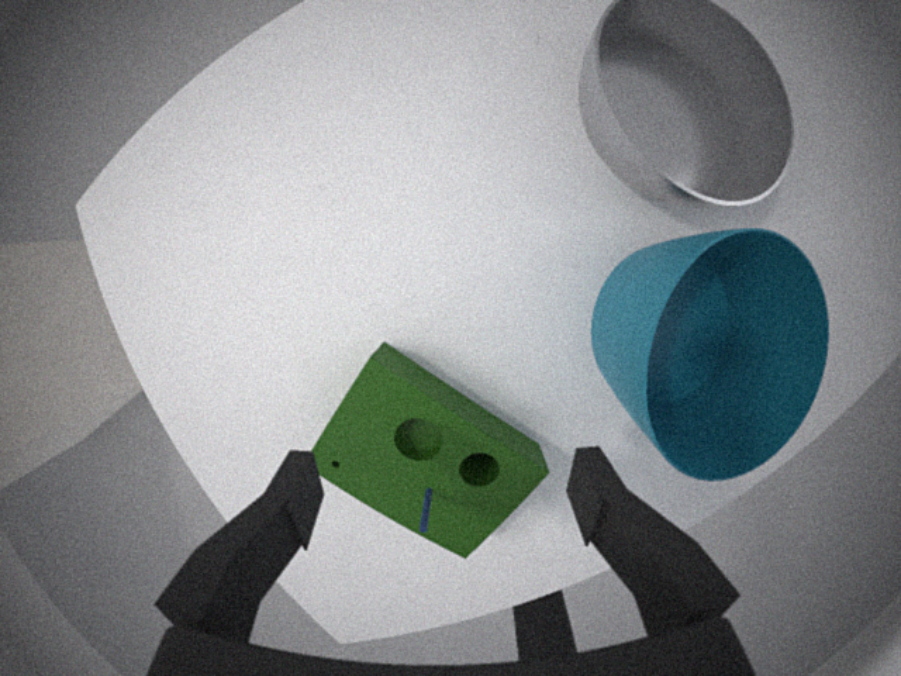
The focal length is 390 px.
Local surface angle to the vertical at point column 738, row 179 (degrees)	10 degrees
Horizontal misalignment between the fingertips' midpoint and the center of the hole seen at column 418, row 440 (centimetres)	2.7cm
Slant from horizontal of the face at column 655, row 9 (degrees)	85 degrees
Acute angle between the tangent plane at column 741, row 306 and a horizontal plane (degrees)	84 degrees
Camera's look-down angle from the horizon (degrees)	78 degrees
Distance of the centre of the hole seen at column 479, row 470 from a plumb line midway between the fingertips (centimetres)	4.2cm
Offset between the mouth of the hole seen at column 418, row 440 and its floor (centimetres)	1.3cm
